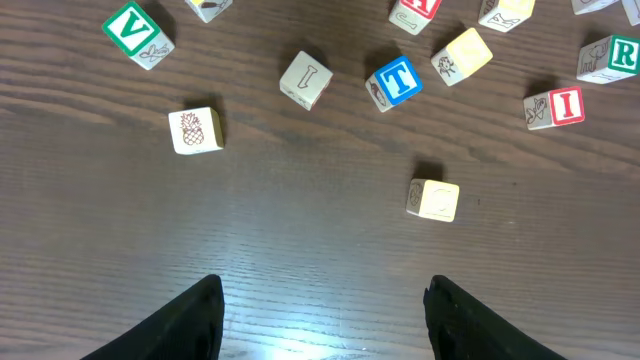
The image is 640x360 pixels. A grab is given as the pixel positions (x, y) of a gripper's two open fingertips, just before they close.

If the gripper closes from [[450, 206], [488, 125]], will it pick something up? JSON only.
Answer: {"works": false, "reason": "finger_hits_object"}

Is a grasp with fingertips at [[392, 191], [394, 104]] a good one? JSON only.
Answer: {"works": false, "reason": "misses"}

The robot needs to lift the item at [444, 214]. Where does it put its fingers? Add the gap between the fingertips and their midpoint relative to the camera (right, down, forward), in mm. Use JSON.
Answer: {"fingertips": [[422, 239], [428, 156]], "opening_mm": 72, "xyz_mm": [89, 15, 280]}

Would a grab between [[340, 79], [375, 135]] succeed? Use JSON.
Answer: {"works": false, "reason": "misses"}

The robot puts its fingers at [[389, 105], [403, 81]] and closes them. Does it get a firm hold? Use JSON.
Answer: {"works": false, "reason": "too_narrow"}

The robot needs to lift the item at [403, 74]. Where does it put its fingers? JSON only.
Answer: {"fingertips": [[367, 63], [404, 118]]}

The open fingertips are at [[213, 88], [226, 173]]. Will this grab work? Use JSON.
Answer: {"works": true}

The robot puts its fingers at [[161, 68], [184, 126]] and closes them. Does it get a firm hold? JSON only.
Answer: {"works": false, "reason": "finger_hits_object"}

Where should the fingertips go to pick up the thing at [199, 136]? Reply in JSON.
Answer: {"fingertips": [[167, 139], [235, 128]]}

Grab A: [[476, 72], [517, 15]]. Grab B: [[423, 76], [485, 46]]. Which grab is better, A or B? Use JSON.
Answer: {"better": "B", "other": "finger_hits_object"}

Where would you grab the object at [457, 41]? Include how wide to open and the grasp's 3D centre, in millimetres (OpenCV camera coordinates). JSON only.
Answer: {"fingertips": [[425, 62], [482, 69]], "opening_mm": 52, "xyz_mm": [114, -99, 279]}

